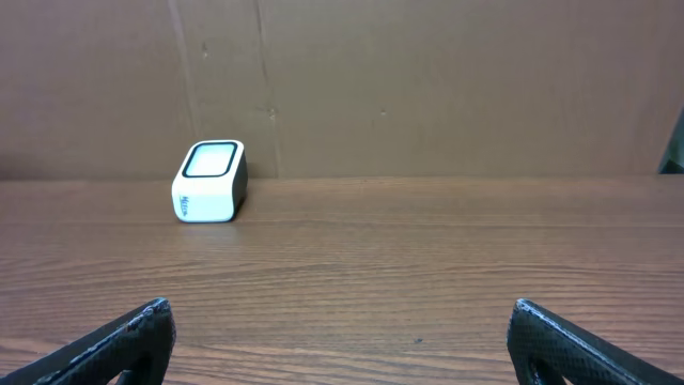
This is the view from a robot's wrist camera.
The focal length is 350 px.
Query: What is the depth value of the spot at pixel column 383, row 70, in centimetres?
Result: Close to 57.0 cm.
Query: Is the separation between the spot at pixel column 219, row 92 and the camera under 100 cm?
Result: Yep.
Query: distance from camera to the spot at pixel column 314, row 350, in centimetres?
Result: About 30.5 cm from the camera.
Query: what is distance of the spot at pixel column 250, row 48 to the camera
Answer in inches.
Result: Roughly 22.5 in.
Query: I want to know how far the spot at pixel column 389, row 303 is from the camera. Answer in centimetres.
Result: Approximately 35.3 cm.
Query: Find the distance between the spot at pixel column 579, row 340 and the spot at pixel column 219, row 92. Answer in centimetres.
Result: About 62.9 cm, straight-line.
